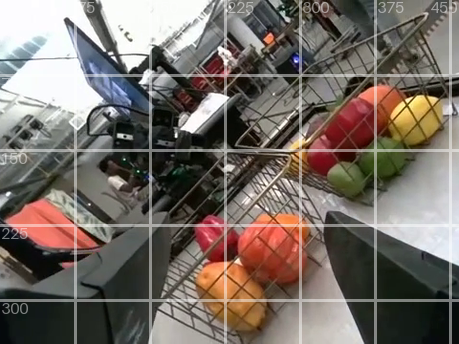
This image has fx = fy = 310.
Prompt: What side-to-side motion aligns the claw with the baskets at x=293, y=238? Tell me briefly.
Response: Best guess: 7.7 centimeters to the right.

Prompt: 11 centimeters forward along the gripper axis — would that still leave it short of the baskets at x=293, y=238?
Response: yes

